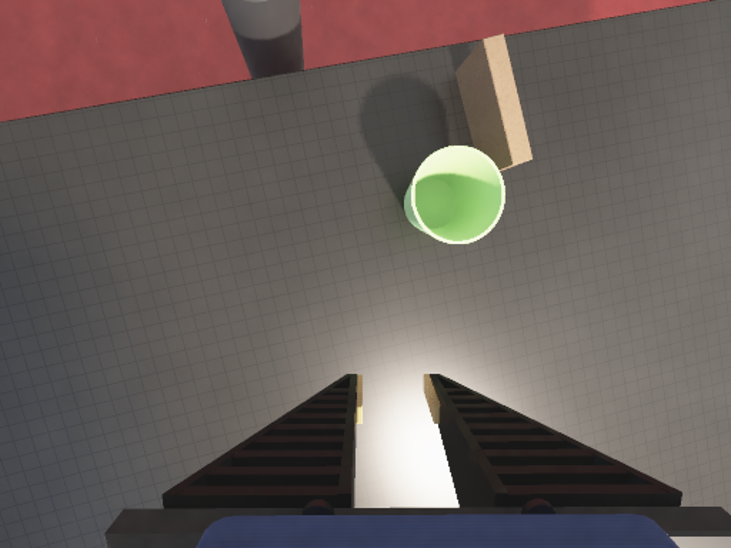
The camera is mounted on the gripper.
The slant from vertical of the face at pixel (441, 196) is 90°.
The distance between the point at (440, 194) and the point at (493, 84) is 122 millimetres.
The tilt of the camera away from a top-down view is 9°.
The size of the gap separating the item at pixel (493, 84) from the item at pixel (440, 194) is 25 millimetres.
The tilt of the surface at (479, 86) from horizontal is 90°.
